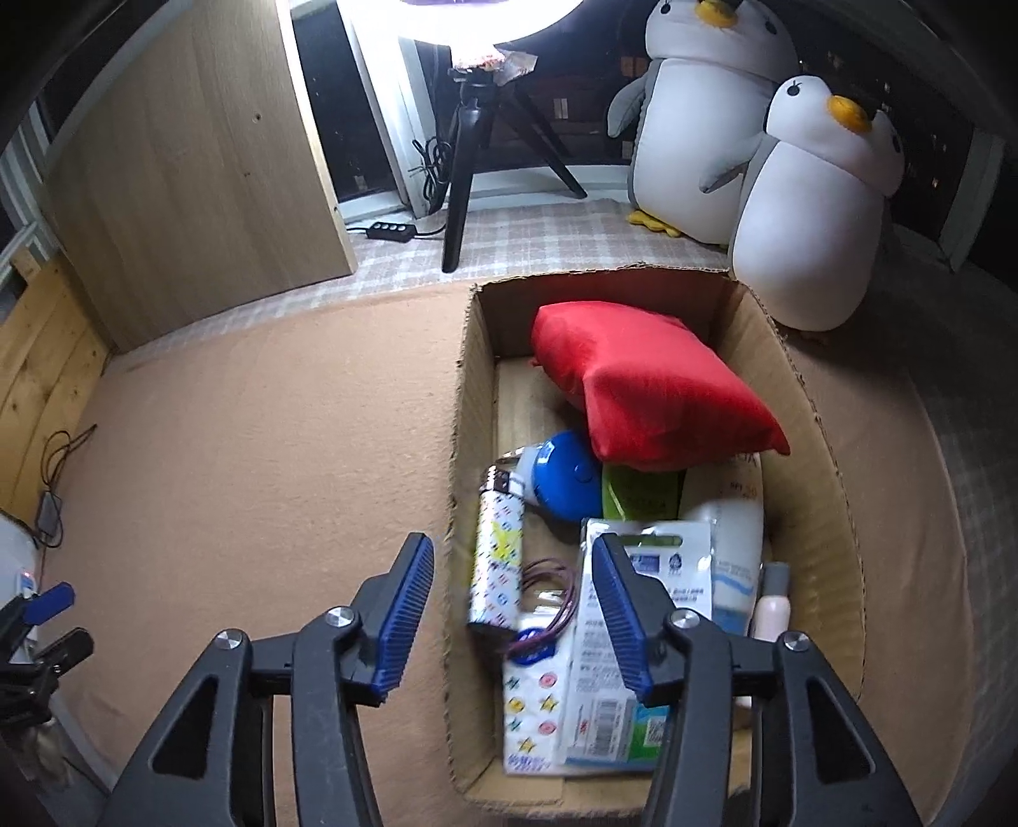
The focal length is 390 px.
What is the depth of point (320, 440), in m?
0.25
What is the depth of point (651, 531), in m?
0.15
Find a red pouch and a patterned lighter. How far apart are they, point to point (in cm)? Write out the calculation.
Red pouch: pixel (659, 397), depth ≈ 14.1 cm
Patterned lighter: pixel (496, 590), depth ≈ 14.7 cm
Difference in the image plane ≈ 9.8 cm
Depth difference = 14.7 - 14.1 = 0.6 cm
Straight-line distance = √(difference in the image plane² + depth difference²) = √(9.8² + 0.6²) = 9.8 cm
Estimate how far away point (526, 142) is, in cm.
32.8
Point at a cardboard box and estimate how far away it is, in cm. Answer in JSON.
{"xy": [507, 403], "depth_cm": 24.1}
